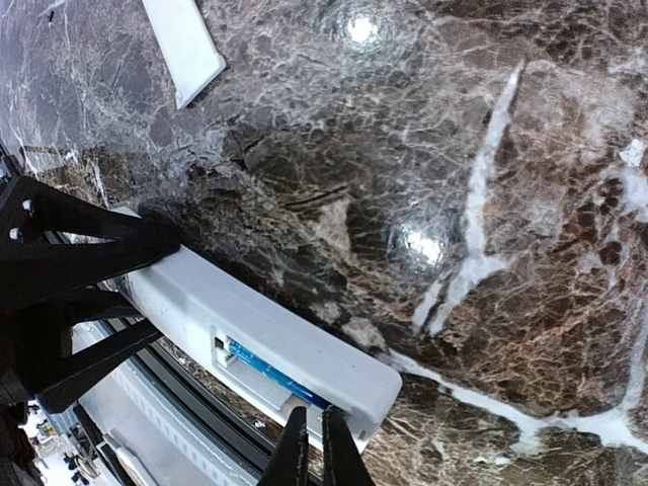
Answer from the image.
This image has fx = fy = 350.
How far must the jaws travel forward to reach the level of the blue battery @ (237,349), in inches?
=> 0.7 inches.
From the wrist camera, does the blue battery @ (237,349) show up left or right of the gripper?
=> Left.
